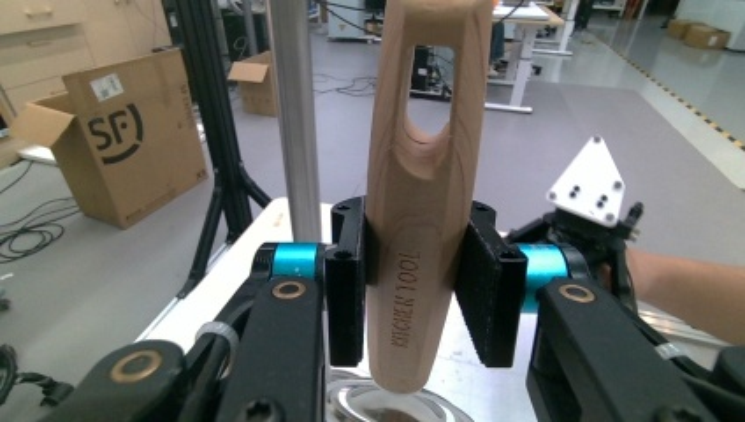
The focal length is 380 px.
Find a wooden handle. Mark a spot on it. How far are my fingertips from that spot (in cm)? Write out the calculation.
Where the fingertips would meet: pixel (405, 236), depth ≈ 11.4 cm
Wooden handle: pixel (422, 164), depth ≈ 8.6 cm
Forward = object depth - fingertip depth = 8.6 - 11.4 = -2.8 cm
Right of the fingertips ≈ 0.2 cm
Down from the fingertips ≈ -1.8 cm
Total distance = sqrt(forward^2 + right^2 + down^2) = sqrt((-2.8)^2 + 0.2^2 + (-1.8)^2) = 3.3 cm
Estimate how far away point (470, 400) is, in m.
0.41
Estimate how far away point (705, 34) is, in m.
4.40
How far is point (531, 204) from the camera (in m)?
1.87
